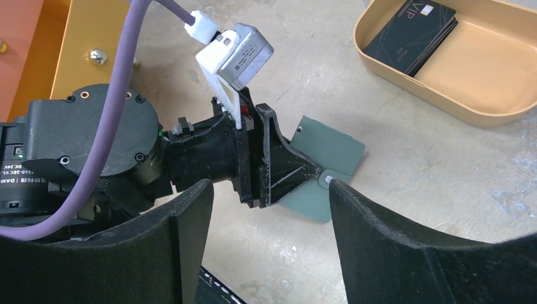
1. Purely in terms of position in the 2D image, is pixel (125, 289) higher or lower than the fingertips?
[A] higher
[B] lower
[B] lower
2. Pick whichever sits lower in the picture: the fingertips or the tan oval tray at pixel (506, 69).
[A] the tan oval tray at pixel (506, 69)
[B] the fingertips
[B] the fingertips
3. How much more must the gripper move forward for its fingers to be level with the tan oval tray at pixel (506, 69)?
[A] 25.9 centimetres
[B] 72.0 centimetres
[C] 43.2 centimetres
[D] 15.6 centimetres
[D] 15.6 centimetres
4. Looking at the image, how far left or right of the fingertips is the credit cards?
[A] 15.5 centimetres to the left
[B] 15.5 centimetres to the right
[B] 15.5 centimetres to the right
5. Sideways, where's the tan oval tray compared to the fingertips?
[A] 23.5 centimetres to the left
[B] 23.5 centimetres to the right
[B] 23.5 centimetres to the right
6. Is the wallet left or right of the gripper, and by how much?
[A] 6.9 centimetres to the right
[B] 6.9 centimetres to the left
[A] 6.9 centimetres to the right
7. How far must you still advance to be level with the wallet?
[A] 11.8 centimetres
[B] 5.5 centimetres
[A] 11.8 centimetres
